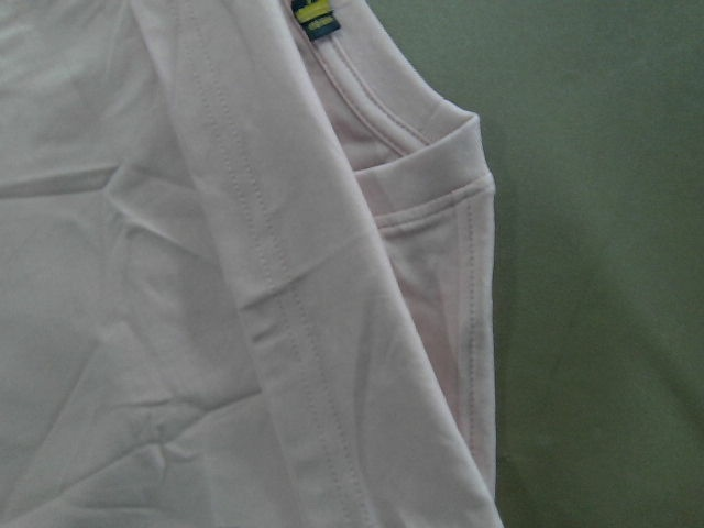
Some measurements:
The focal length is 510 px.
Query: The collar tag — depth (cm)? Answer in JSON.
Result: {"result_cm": 17.2}
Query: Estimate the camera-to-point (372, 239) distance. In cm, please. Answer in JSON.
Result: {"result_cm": 16.2}
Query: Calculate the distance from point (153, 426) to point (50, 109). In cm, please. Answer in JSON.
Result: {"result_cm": 11.7}
